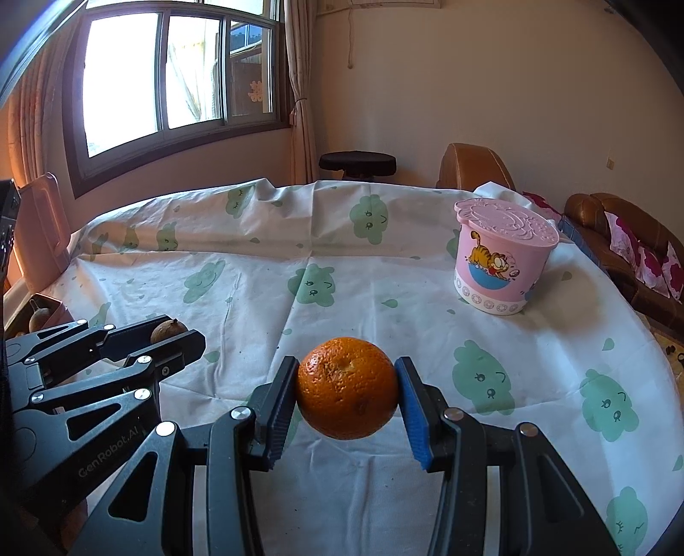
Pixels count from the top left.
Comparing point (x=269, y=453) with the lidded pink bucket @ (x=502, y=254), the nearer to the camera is point (x=269, y=453).
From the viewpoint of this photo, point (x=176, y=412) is 13.7 centimeters away.
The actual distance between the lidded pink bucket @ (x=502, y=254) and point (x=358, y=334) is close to 13.2 centimeters.
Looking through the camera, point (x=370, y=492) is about 10.8 centimeters away.
